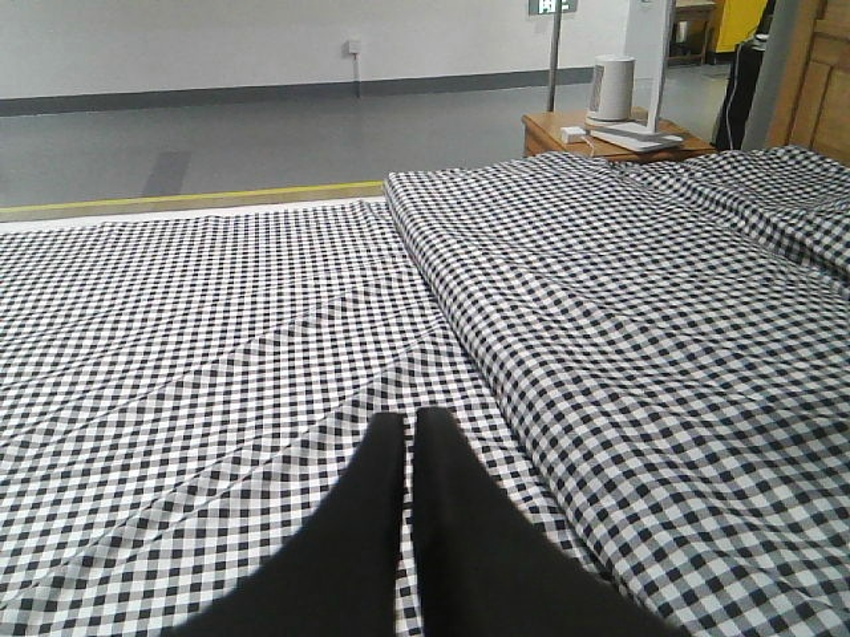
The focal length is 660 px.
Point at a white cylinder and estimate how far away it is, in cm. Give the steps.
Position in the image: (612, 69)
Edge pixels: (608, 121), (615, 55)
Span in pixels = √((615 − 608)² + (121 − 55)²) = 66 px
Physical span ≈ 18.4 cm
Distance = focal length × physical span / span in pixels = 660 × 18.4 / 66 = 184.0 cm
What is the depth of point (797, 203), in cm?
125.2
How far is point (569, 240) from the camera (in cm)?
107.0
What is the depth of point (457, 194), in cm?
129.3
